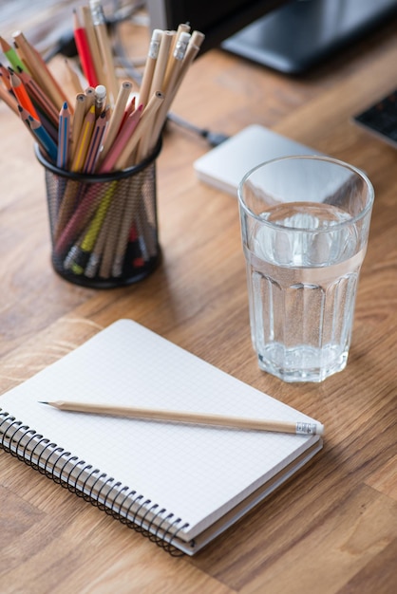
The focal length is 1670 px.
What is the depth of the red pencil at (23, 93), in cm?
112.6
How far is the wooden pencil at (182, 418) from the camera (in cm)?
107.5
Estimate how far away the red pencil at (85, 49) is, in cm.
117.3
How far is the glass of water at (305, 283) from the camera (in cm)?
111.5
